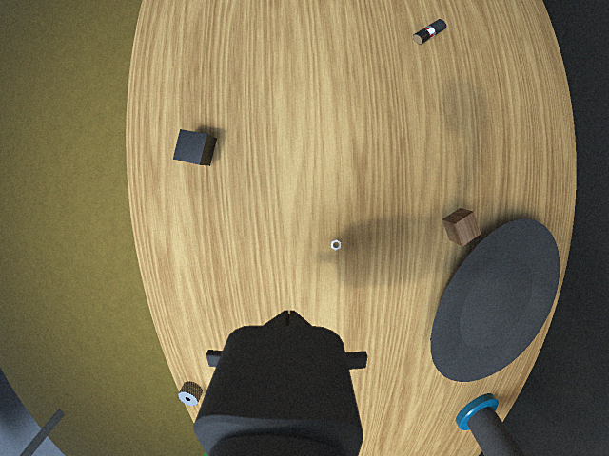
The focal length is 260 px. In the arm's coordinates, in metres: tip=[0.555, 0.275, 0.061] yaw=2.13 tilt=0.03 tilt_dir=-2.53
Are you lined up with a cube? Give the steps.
Cube: pixel (194, 147)
Where the gripper would land: (293, 271)
Error right in the picture ~ -0.088 m
Error up in the picture ~ 0.128 m
Picture right, in the arm's axes = (cos(yaw), sin(yaw)) = (cos(2.13), sin(2.13)) = (-0.531, 0.848)
Picture up, in the arm's axes = (-sin(yaw), cos(yaw)) = (-0.848, -0.531)
Move = error right * picture right + error up * picture up = -0.088 * (-0.531, 0.848) + 0.128 * (-0.848, -0.531) = (-0.062, -0.143) m
Goal = tip + move = (0.555, 0.275) + (-0.062, -0.143) = (0.493, 0.132) m
Length of the move = sqrt((-0.062)**2 + (-0.143)**2) = 0.156 m
Lined up (within 0.02 m)? 0.156 >= 0.02, so no
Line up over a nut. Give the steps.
Nut: pixel (338, 246)
Where the gripper would land: (293, 271)
Error right in the picture ~ 0.047 m
Error up in the picture ~ 0.027 m
Picture right, in the arm's axes = (cos(yaw), sin(yaw)) = (cos(2.13), sin(2.13)) = (-0.531, 0.848)
Picture up, in the arm's axes = (-sin(yaw), cos(yaw)) = (-0.848, -0.531)
Move = error right * picture right + error up * picture up = 0.047 * (-0.531, 0.848) + 0.027 * (-0.848, -0.531) = (-0.048, 0.026) m
Goal = tip + move = (0.555, 0.275) + (-0.048, 0.026) = (0.507, 0.301) m
Length of the move = sqrt((-0.048)**2 + 0.026**2) = 0.055 m
Already lined up (within 0.02 m)? 0.055 >= 0.02, so no
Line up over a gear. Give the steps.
Gear: pixel (190, 393)
Where the gripper would land: (293, 271)
Error right in the picture ~ -0.146 m
Error up in the picture ~ -0.180 m
Picture right, in the arm's axes = (cos(yaw), sin(yaw)) = (cos(2.13), sin(2.13)) = (-0.531, 0.848)
Picture up, in the arm's axes = (-sin(yaw), cos(yaw)) = (-0.848, -0.531)
Move = error right * picture right + error up * picture up = -0.146 * (-0.531, 0.848) + (-0.180) * (-0.848, -0.531) = (0.230, -0.028) m
Goal = tip + move = (0.555, 0.275) + (0.230, -0.028) = (0.785, 0.247) m
Length of the move = sqrt(0.230**2 + (-0.028)**2) = 0.232 m
Already lined up (within 0.02 m)? 0.232 >= 0.02, so no
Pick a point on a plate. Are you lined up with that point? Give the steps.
Plate: pixel (496, 301)
Where the gripper would land: (293, 271)
Error right in the picture ~ 0.276 m
Error up in the picture ~ -0.059 m
Picture right, in the arm's axes = (cos(yaw), sin(yaw)) = (cos(2.13), sin(2.13)) = (-0.531, 0.848)
Picture up, in the arm's axes = (-sin(yaw), cos(yaw)) = (-0.848, -0.531)
Move = error right * picture right + error up * picture up = 0.276 * (-0.531, 0.848) + (-0.059) * (-0.848, -0.531) = (-0.097, 0.265) m
Goal = tip + move = (0.555, 0.275) + (-0.097, 0.265) = (0.458, 0.540) m
Length of the move = sqrt((-0.097)**2 + 0.265**2) = 0.282 m
Lined up (within 0.02 m)? 0.282 >= 0.02, so no
